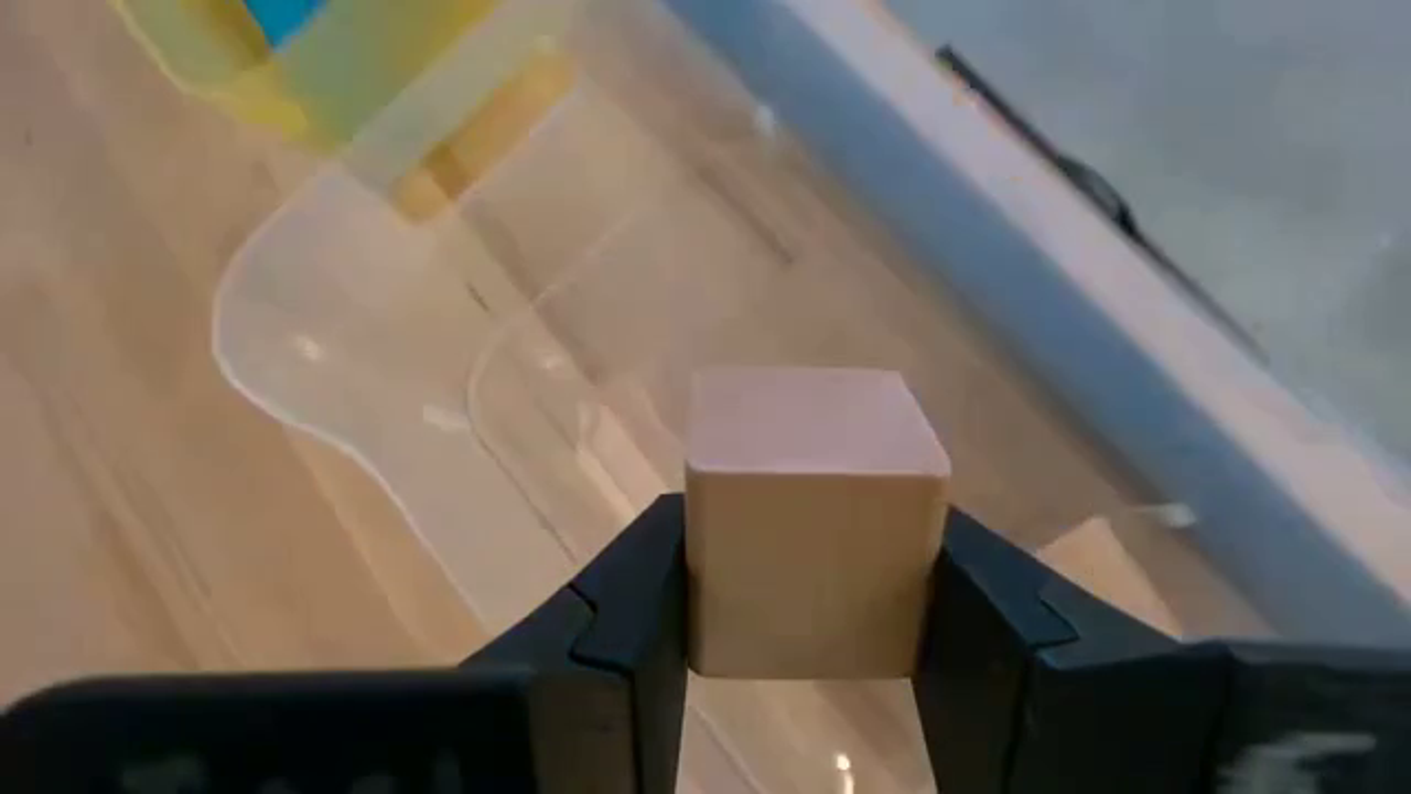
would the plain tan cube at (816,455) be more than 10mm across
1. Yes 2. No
1
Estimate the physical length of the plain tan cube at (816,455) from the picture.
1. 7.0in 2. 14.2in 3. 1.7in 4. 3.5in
3
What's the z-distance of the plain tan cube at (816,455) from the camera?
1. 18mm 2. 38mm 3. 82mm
3
